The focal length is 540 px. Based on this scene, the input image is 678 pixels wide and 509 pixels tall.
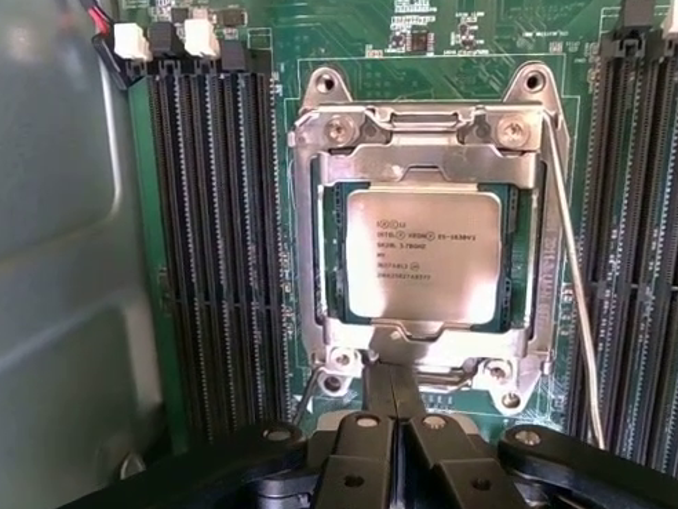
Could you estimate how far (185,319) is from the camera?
182mm

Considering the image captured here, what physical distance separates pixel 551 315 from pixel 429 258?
0.039 meters

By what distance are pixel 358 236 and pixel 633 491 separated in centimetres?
9.1

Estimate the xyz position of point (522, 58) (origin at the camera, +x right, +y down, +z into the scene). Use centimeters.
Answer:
(4.8, -5.1, 13.8)

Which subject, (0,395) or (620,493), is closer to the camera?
(620,493)

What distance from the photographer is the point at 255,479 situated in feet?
0.311

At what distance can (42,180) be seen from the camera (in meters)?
0.138

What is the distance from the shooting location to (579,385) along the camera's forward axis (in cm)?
15.9

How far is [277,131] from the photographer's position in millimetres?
158

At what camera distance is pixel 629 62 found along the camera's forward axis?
0.423ft

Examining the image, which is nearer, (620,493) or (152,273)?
(620,493)

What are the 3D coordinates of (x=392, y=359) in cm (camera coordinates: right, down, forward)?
(1.6, 3.1, 16.5)

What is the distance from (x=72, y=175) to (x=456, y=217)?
0.106 meters

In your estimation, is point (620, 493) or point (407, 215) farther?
point (407, 215)

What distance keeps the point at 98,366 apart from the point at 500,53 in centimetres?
14.8

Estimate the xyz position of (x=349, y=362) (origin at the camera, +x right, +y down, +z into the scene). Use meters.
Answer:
(0.003, 0.033, 0.170)

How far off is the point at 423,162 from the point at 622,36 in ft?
0.179

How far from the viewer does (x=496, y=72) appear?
14.1 centimetres

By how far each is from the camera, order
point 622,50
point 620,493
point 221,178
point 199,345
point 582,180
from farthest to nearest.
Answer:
point 199,345
point 221,178
point 582,180
point 622,50
point 620,493

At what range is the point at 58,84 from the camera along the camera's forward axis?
14.0 cm

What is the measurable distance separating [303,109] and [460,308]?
2.82 inches

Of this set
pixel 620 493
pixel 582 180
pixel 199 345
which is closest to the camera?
pixel 620 493

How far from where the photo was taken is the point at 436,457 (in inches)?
3.71
